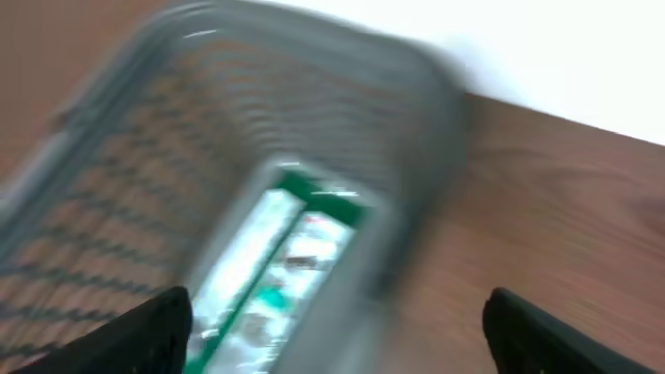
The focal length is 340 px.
Which way should I jog the tool to line it up with the green-and-white packet at pixel (281, 259), left or right? Left.
How far does the arm still need to advance before the fingertips are even with the green-and-white packet at pixel (281, 259)? ~11.3 inches.
